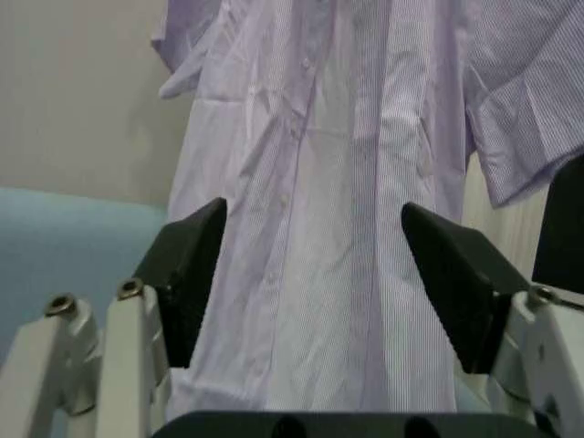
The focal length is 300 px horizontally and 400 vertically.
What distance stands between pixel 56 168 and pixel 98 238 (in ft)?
0.42

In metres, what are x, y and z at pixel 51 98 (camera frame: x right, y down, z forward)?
(-0.362, -0.140, 0.444)

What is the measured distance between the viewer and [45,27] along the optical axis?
16.82 inches

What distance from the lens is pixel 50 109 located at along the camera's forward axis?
17.55 inches

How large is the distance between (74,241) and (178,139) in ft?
0.85

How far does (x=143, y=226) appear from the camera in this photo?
0.47 m

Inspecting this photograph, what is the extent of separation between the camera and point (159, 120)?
569 mm

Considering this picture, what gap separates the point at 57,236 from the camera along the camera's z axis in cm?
38.8

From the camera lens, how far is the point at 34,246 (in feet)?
1.21

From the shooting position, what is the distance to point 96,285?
0.42 metres

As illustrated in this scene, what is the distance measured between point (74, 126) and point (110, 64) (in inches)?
3.88

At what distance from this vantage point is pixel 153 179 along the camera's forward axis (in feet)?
1.90

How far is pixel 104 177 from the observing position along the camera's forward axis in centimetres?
51.2

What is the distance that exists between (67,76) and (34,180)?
13.0 centimetres

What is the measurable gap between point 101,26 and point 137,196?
0.721 ft

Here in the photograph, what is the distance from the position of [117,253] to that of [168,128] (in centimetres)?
22.9

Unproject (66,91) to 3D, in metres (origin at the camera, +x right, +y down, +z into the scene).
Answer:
(-0.349, -0.151, 0.456)

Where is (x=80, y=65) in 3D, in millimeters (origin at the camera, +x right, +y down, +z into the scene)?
(-332, -186, 465)
